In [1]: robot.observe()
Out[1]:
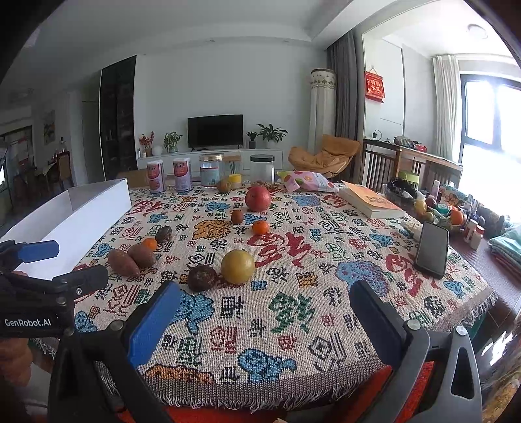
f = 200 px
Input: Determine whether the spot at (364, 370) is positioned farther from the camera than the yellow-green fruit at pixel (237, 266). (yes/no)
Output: no
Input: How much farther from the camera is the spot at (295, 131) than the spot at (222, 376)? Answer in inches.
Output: around 108.8 inches
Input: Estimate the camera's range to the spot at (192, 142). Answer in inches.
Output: around 112.5 inches
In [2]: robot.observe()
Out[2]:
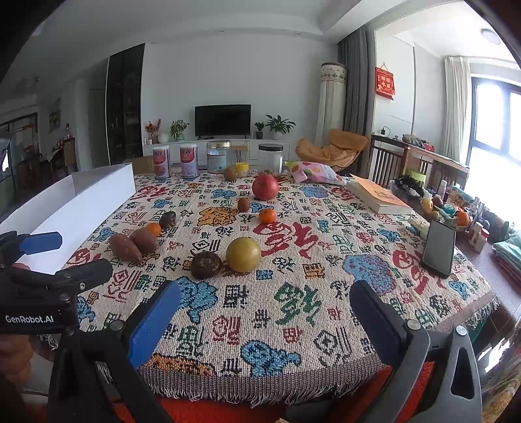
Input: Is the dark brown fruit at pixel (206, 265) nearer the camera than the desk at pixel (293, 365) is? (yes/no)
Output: no
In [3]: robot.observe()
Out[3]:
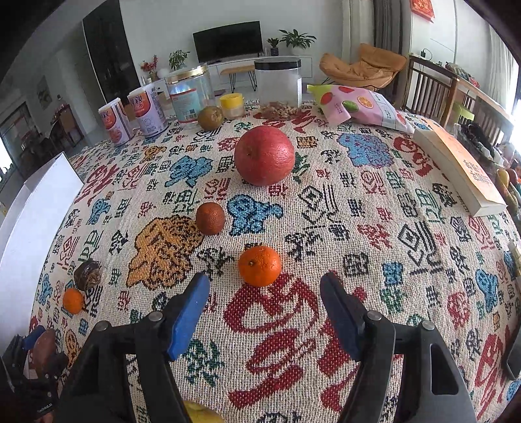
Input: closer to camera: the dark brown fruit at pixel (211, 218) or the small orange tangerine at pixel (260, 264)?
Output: the small orange tangerine
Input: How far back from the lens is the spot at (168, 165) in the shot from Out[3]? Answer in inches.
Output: around 11.3 inches
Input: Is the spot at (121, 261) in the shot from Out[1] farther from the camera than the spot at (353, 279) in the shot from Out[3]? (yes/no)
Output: yes
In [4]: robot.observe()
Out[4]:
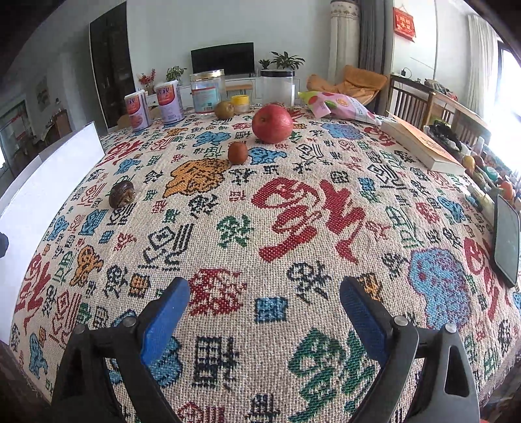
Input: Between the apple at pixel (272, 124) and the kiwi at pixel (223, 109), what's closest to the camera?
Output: the apple
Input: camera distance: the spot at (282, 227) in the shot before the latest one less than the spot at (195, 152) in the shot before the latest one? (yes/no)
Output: yes
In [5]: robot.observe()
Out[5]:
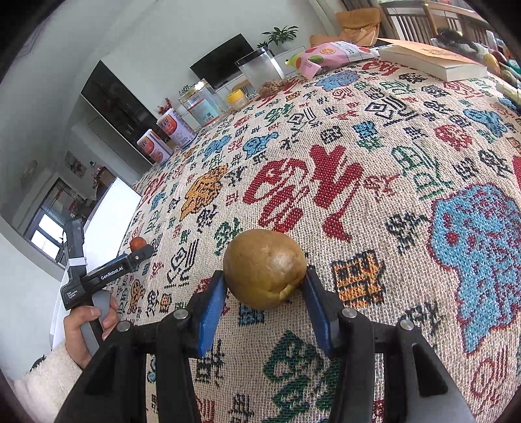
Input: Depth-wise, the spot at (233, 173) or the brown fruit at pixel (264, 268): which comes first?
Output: the brown fruit at pixel (264, 268)
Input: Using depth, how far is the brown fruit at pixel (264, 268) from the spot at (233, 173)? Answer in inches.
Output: around 6.9 inches
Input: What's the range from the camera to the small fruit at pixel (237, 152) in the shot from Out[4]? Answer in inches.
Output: around 10.1 inches
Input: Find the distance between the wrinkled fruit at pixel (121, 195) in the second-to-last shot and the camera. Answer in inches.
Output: around 8.1 inches
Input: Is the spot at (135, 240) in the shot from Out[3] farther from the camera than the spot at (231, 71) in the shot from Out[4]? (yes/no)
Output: no
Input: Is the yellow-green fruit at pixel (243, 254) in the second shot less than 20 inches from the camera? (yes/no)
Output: yes
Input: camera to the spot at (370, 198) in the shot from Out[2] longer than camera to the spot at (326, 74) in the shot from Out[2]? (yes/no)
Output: no
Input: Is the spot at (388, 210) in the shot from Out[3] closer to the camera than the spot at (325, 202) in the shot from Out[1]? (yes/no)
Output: yes
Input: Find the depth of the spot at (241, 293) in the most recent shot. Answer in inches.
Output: around 4.2 inches
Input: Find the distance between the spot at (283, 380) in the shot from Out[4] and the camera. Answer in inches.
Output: around 3.9 inches
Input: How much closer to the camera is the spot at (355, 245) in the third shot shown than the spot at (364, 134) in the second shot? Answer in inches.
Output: 81.2 inches
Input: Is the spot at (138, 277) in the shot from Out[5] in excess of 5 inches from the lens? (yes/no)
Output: yes
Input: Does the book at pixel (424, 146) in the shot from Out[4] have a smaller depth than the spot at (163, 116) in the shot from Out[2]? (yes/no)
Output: yes
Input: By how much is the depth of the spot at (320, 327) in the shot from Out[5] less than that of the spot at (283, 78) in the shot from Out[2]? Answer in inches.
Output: 95.3 inches
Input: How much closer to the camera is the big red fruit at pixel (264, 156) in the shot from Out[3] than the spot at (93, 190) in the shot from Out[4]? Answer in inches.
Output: 2.8 inches
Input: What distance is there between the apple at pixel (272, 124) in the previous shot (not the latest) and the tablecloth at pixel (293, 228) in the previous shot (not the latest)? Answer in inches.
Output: around 7.2 inches
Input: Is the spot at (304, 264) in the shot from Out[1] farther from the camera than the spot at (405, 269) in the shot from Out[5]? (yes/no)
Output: yes
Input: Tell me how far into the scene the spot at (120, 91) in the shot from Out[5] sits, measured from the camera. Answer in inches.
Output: around 80.7 inches
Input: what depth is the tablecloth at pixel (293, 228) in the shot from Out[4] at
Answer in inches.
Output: around 7.5 inches
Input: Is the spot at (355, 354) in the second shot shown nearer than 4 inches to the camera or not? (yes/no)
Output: no
